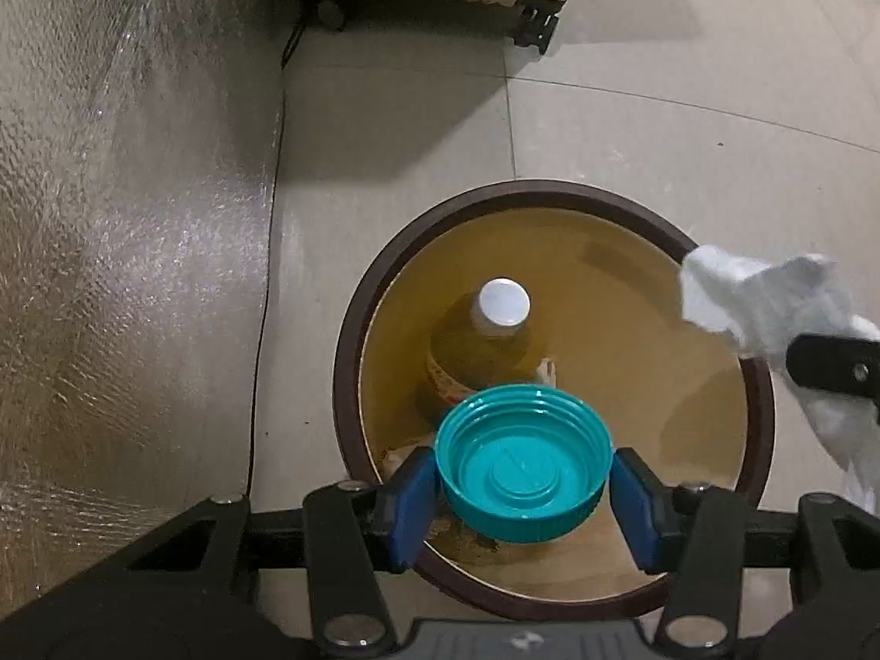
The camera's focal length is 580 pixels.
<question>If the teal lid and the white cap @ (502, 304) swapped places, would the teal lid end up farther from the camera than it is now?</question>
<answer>Yes</answer>
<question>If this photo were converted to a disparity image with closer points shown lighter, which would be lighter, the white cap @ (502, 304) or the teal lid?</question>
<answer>The teal lid</answer>
